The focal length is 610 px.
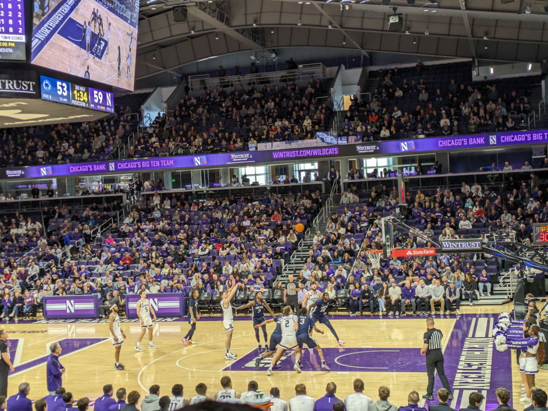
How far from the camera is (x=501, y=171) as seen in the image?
3107 cm

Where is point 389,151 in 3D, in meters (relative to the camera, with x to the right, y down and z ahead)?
(5.86, -2.71, 30.74)

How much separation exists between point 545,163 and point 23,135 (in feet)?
106

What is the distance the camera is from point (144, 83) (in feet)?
146

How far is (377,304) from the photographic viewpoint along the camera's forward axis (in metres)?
22.5

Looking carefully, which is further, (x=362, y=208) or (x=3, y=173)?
(x=3, y=173)

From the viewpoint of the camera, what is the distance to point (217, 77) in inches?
1668

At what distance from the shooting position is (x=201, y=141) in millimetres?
34613

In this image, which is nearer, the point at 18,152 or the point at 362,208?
the point at 362,208

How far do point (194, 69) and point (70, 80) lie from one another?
97.3 ft

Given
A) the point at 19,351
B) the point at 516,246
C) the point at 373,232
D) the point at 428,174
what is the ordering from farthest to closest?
the point at 428,174, the point at 373,232, the point at 19,351, the point at 516,246

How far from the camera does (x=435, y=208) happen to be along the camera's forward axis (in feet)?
92.0

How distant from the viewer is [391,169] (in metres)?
33.7

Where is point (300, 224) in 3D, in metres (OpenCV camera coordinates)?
(1.25, 0.93, 29.09)

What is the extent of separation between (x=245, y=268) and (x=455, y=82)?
17763 millimetres

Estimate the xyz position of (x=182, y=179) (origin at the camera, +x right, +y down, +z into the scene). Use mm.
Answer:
(-5560, -1591, 37120)

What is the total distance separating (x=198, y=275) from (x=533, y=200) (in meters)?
15.1

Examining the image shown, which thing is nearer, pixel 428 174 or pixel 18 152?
pixel 428 174

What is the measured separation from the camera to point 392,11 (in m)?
29.3

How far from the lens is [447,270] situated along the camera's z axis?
2222 centimetres

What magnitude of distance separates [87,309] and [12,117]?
11487 millimetres

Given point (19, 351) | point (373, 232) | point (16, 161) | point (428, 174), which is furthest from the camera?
point (16, 161)

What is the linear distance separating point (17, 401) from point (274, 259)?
713 inches
